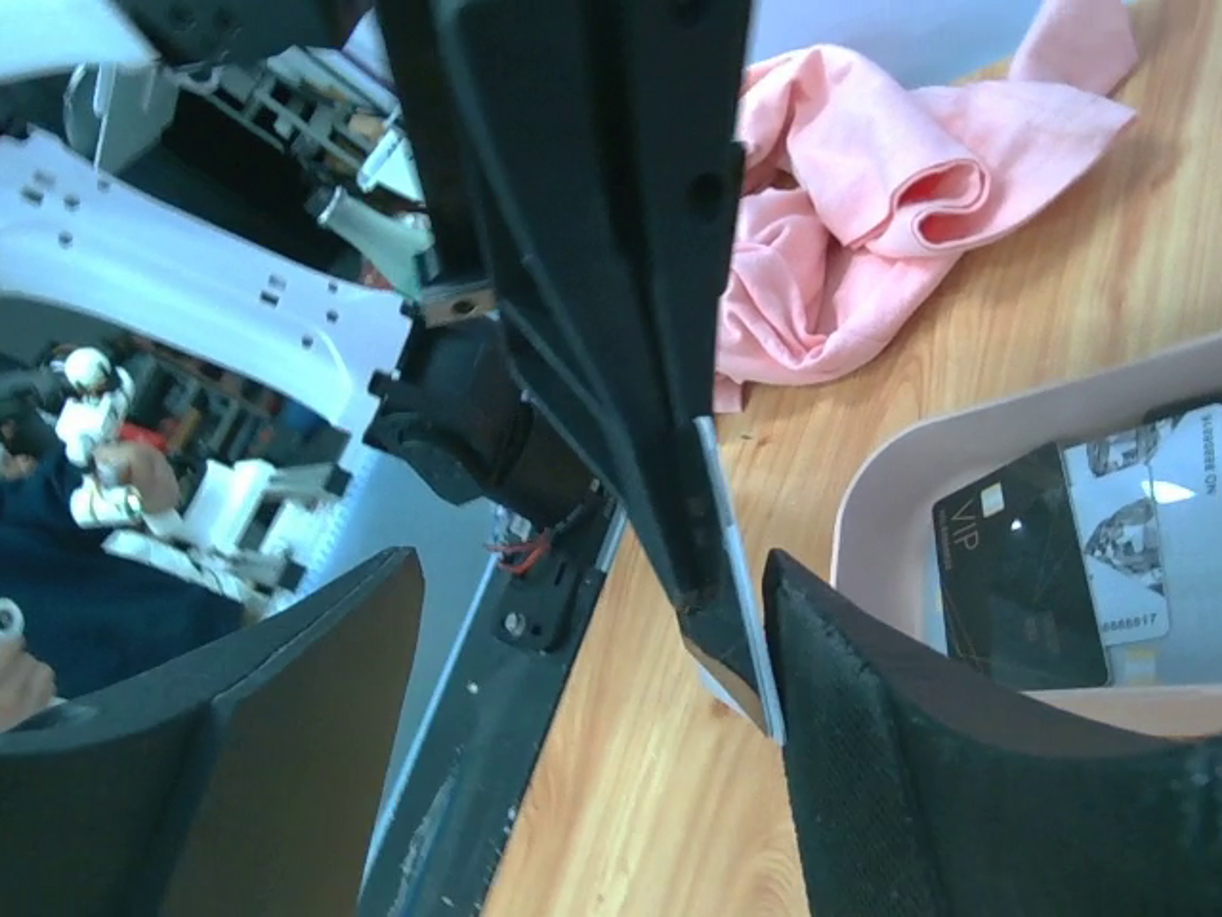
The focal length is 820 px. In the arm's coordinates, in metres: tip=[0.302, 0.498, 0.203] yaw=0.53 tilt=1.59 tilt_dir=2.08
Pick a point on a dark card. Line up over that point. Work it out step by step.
Dark card: pixel (1014, 593)
Spot straight below the gripper: (1020, 806)
Gap right in the picture ~ 0.024 m
Gap up in the picture ~ 0.058 m
Picture right, in the arm's axes = (cos(yaw), sin(yaw)) = (cos(0.53), sin(0.53)) = (0.863, 0.506)
Picture up, in the arm's axes = (-sin(yaw), cos(yaw)) = (-0.506, 0.863)
Move = gap right * picture right + gap up * picture up = 0.024 * (0.863, 0.506) + 0.058 * (-0.506, 0.863) = (-0.009, 0.062) m
Target = tip + move = (0.302, 0.498) + (-0.009, 0.062) = (0.293, 0.560) m
Distance to move = sqrt((-0.009)**2 + 0.062**2) = 0.063 m
Lined up before moving (within 0.02 m)? 0.063 >= 0.02, so no
